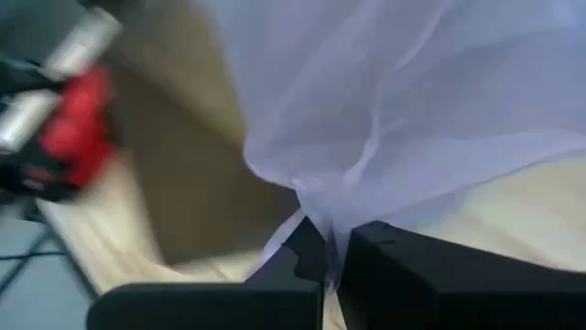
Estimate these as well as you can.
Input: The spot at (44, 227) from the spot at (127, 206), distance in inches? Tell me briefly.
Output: 6.7 in
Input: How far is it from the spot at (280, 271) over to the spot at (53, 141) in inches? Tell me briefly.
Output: Close to 20.8 in.
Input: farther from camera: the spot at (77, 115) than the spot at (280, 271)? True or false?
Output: True
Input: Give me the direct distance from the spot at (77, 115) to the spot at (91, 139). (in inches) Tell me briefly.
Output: 1.5 in or so.
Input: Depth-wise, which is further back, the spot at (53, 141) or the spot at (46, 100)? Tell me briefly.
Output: The spot at (46, 100) is the farther one.
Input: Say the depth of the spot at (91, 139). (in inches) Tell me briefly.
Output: It's roughly 17.7 in from the lens.
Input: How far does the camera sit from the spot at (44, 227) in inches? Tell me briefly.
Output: About 19.1 in from the camera.
